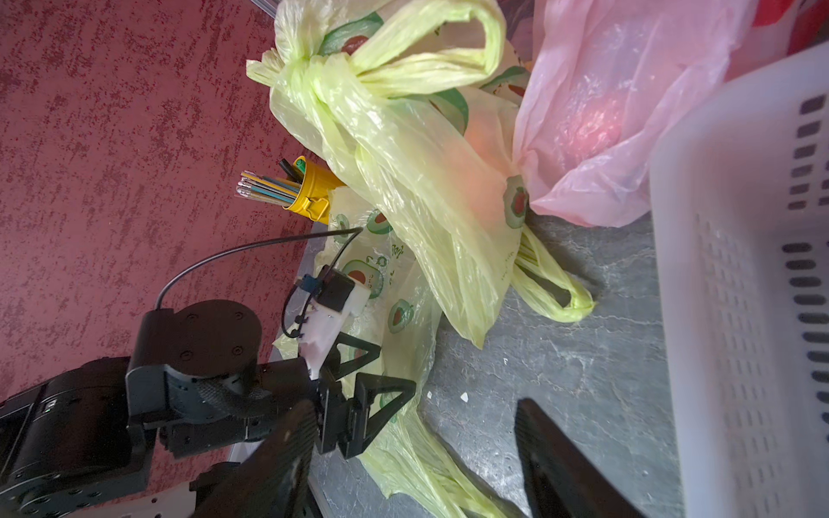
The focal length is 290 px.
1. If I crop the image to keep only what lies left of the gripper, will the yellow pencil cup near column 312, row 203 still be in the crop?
yes
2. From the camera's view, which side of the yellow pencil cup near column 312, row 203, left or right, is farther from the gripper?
left
